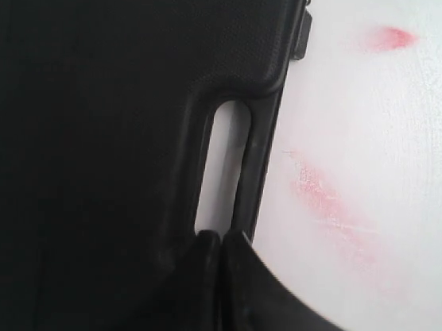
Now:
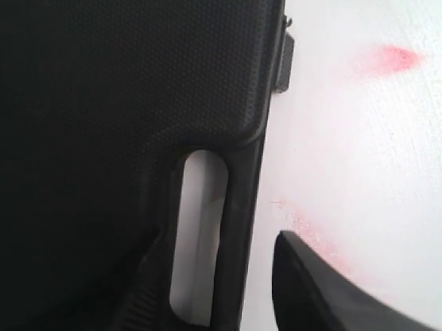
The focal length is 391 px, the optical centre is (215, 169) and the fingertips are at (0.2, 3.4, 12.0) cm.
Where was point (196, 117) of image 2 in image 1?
[231, 67]
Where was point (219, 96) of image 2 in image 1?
[250, 52]
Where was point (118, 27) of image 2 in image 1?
out of view
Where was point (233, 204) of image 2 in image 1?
[253, 142]
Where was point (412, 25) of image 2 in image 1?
[409, 11]
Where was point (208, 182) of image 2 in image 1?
[233, 130]
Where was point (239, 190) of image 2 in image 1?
[259, 132]
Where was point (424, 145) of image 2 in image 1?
[413, 110]
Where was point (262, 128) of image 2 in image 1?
[281, 81]
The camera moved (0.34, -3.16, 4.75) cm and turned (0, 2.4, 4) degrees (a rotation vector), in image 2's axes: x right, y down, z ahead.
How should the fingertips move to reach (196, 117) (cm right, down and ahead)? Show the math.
In image 1: (231, 67)
Lens distortion: small
With the camera's turn undone = (231, 67) rotated by (0, -2.4, -4) degrees = (207, 67)
Parallax in y = 67 - 117 = -50 px
Pixels from centre = 67 - 169 = -102 px
Depth = (focal length * move down - pixels from centre * move ahead) / parallax = (391 * (-3.16) - (-102) * 4.75) / (-50) = (-1235.56 - (-484.5)) / (-50) = -751.06 / (-50) = 15.0 cm
Right of the camera = (x - centre x) * depth / focal length = (196 - 215) * 15.0 / 391 = -0.7 cm
Down from the camera = (y - centre y) * depth / focal length = (117 - 169) * 15.0 / 391 = -2.0 cm
From the fingertips = (right, down, depth) - fingertips = (-0.7, -2.0, 15.0) - (0.2, 3.4, 12.0) = (-0.9, -5.4, 3.0) cm
Is that point where the fingertips would close? no
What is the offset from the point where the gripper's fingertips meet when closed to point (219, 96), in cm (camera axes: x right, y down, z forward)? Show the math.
In image 1: (250, 52)
Lens distortion: small
With the camera's turn undone = (250, 52) rotated by (0, -2.4, -4) degrees = (225, 51)
Parallax in y = 51 - 96 = -45 px
Pixels from centre = 51 - 169 = -118 px
Depth = (focal length * move down - pixels from centre * move ahead) / parallax = (391 * (-3.16) - (-118) * 4.75) / (-45) = (-1235.56 - (-560.5)) / (-45) = -675.06 / (-45) = 15.0 cm
Right of the camera = (x - centre x) * depth / focal length = (219 - 215) * 15.0 / 391 = 0.2 cm
Down from the camera = (y - centre y) * depth / focal length = (96 - 169) * 15.0 / 391 = -2.8 cm
From the fingertips = (right, down, depth) - fingertips = (0.2, -2.8, 15.0) - (0.2, 3.4, 12.0) = (0.0, -6.2, 3.0) cm
Is that point where the fingertips would close? no
